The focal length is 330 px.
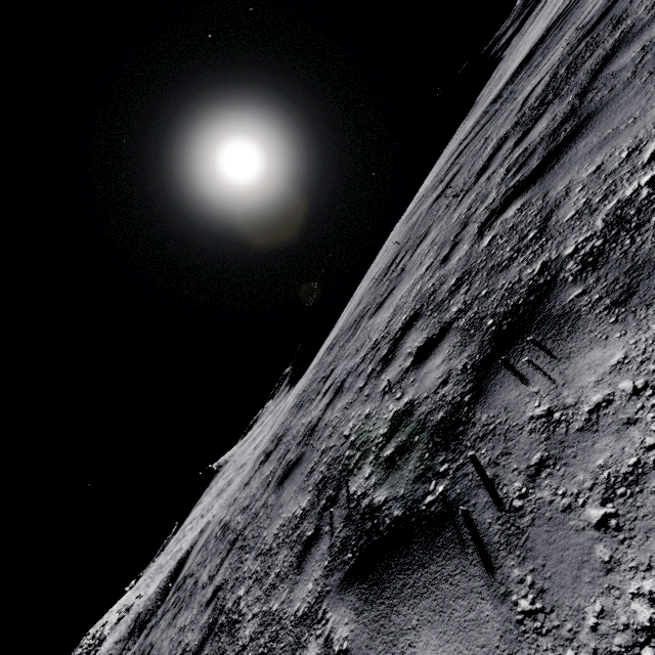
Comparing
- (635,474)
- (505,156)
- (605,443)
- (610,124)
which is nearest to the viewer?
(635,474)

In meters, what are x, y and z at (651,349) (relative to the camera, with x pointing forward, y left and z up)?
(1.41, -1.40, -0.10)

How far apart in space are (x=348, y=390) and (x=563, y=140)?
4232 mm

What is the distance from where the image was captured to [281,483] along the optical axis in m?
5.90

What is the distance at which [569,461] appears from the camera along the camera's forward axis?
144 cm

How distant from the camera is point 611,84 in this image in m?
3.39

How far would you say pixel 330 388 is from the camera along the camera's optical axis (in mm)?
7129

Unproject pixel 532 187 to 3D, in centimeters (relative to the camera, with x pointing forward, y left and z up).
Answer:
(356, -223, 152)

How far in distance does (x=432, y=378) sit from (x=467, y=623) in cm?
182

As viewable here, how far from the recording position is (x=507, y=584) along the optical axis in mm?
1361

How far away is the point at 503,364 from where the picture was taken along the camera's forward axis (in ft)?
7.32

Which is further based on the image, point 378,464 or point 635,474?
point 378,464

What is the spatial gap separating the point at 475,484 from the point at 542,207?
8.67 ft

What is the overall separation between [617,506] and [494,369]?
3.79ft

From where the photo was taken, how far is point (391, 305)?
638cm

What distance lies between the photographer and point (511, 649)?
3.98 ft

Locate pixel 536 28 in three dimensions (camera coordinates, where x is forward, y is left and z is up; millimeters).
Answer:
(23250, -14858, 21252)

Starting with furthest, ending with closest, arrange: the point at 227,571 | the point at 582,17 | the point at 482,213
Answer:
the point at 582,17, the point at 227,571, the point at 482,213

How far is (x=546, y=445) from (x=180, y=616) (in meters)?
9.48

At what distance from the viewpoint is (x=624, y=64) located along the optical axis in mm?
3393

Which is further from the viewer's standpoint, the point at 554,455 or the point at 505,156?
the point at 505,156

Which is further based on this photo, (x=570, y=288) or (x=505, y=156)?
(x=505, y=156)

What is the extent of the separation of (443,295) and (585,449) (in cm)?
274
